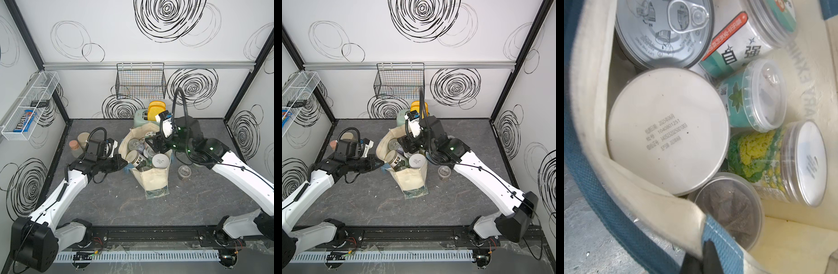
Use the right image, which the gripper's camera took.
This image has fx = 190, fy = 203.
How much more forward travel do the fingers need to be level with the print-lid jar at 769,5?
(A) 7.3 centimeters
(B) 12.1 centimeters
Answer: B
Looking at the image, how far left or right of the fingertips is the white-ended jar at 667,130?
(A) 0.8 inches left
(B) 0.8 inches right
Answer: A
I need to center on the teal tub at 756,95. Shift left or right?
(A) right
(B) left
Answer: A
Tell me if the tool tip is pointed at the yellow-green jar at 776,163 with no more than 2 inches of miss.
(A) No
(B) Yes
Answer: A
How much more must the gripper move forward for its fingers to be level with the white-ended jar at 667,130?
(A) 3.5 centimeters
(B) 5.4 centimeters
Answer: B
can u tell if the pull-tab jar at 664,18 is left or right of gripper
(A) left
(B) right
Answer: A
